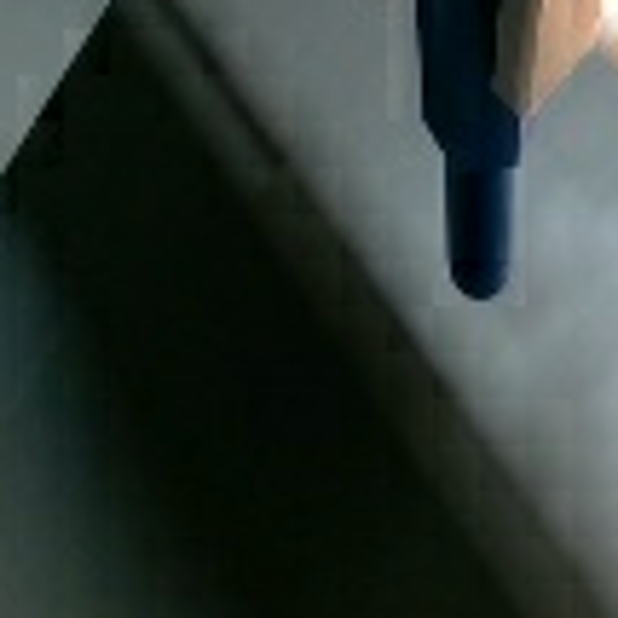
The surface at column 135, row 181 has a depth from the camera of 164 millimeters.
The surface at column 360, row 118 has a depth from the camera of 431 millimeters.
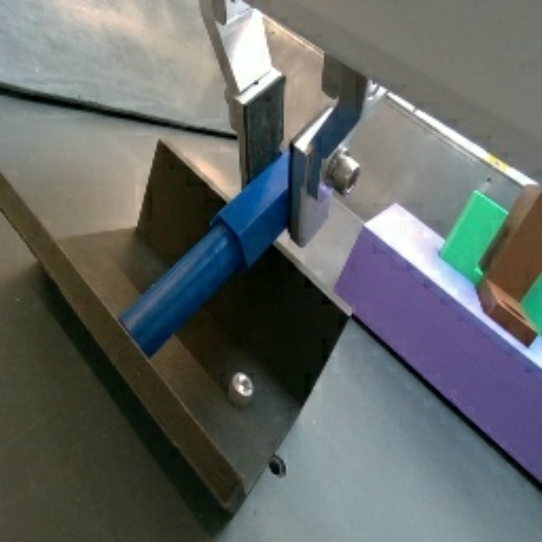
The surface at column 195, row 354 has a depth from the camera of 144 millimeters.
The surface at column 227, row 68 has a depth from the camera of 123 millimeters.
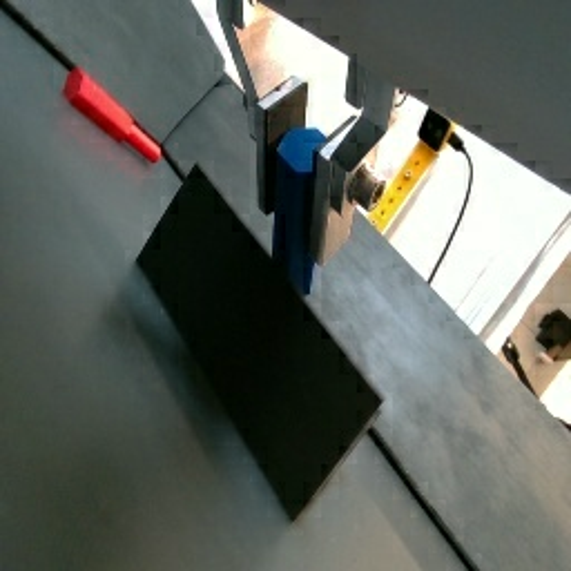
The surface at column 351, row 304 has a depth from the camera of 420 millimeters.
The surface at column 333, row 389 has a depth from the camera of 132 millimeters.
